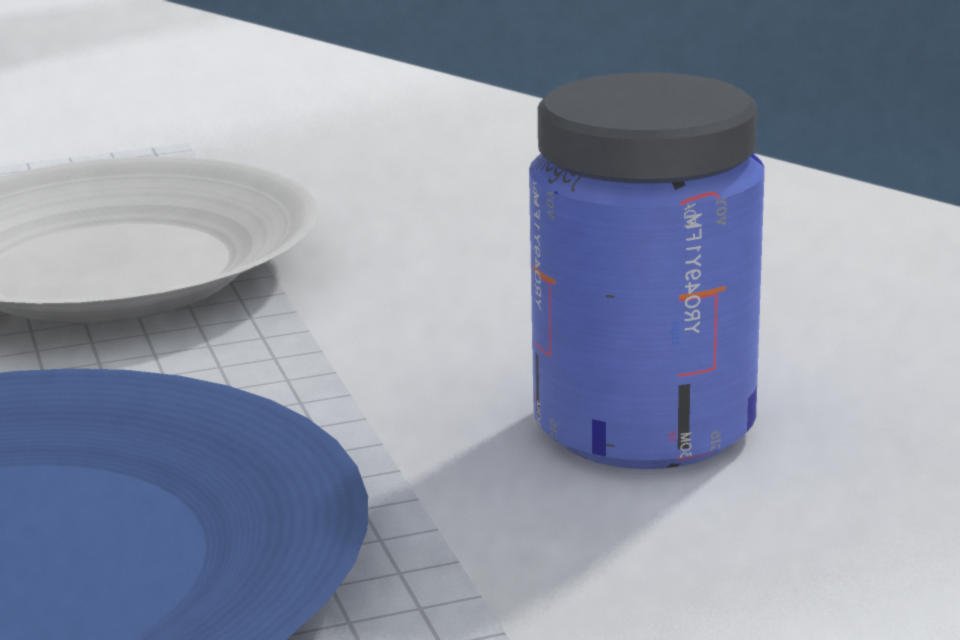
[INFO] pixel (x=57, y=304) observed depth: 60.7 centimetres.
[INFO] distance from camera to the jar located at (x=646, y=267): 49.8 centimetres.
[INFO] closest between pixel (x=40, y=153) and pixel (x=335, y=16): Pixel (x=40, y=153).
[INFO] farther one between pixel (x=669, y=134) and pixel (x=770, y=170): Pixel (x=770, y=170).
